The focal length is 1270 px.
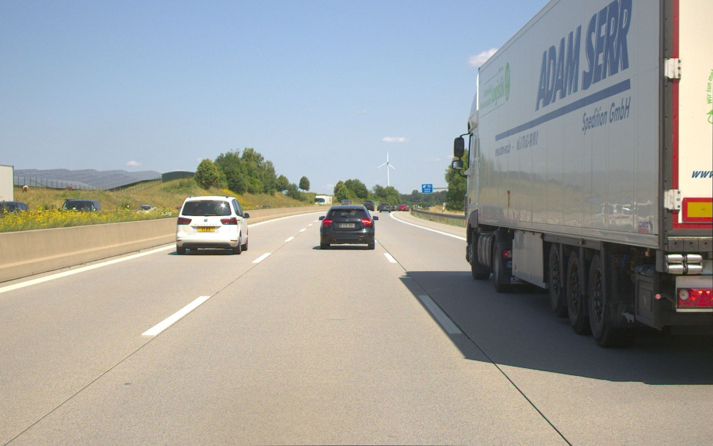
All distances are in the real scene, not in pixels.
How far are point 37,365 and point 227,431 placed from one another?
3866 mm

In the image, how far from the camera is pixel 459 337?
46.8ft

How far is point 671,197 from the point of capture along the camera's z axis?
10040mm

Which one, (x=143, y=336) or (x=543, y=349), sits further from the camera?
(x=143, y=336)

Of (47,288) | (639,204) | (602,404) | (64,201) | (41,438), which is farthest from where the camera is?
(64,201)

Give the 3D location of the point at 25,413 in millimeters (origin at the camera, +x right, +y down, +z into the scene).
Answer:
(-2357, 1386, 9121)

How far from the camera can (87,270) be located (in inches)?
1080

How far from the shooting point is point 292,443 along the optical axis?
8069 millimetres

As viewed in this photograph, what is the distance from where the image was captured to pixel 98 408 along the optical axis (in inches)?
365

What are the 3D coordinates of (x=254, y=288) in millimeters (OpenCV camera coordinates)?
(-1713, 1197, 21971)

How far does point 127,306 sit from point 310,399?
905cm

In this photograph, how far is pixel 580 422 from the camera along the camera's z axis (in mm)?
8787

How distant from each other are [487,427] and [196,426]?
1.97 meters

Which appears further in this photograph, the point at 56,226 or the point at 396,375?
the point at 56,226

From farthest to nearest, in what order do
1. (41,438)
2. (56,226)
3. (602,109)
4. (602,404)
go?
(56,226), (602,109), (602,404), (41,438)

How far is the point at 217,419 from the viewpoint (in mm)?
8835

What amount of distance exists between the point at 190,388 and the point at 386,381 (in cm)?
166

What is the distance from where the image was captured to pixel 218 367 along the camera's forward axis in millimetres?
11622

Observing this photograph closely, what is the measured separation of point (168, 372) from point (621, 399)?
13.1ft

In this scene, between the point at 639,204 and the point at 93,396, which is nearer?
the point at 93,396

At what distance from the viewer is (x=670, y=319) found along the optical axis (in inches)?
454

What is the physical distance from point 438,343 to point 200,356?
8.96 feet

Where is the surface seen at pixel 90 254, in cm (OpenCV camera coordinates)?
(-642, 86, 3102)
